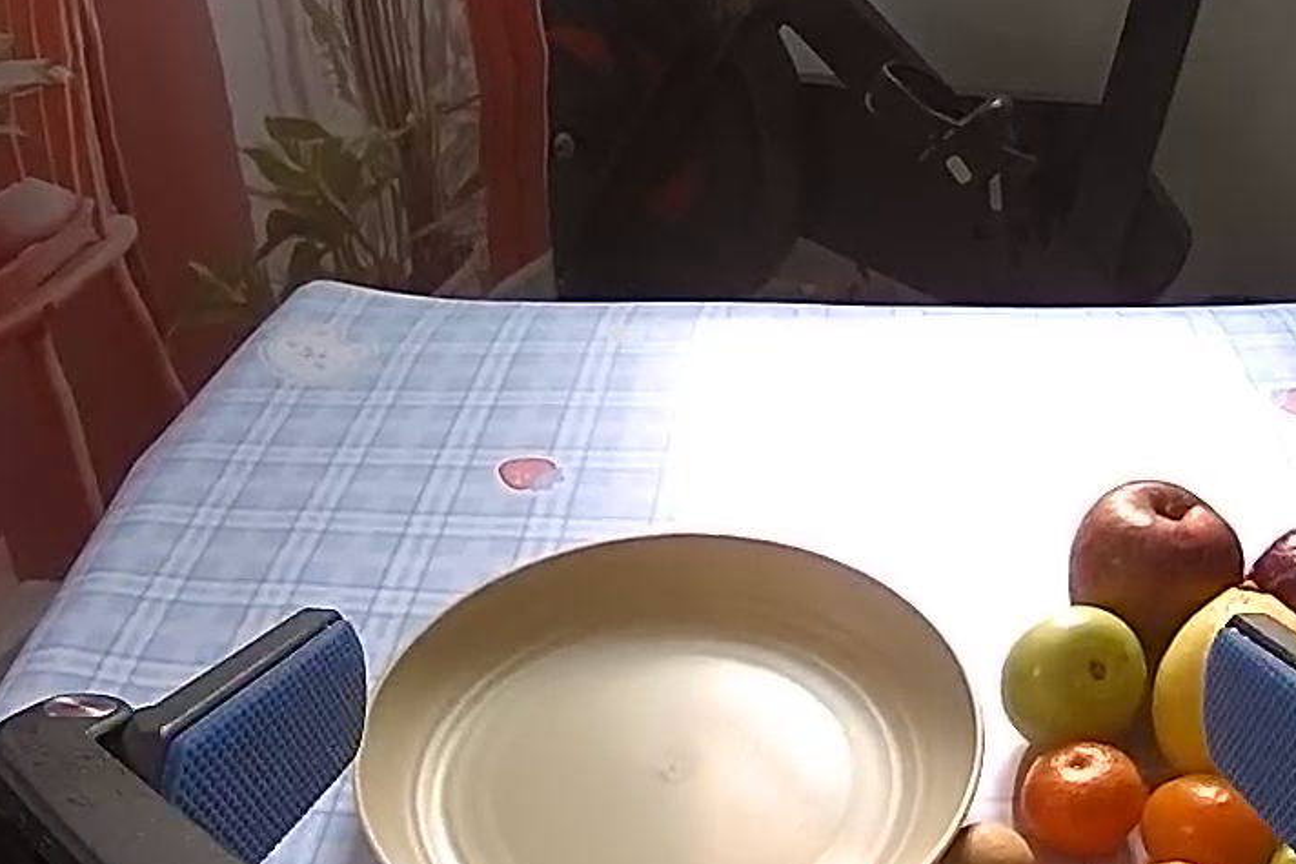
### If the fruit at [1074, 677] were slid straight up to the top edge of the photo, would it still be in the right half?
yes

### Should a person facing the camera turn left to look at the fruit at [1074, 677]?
yes

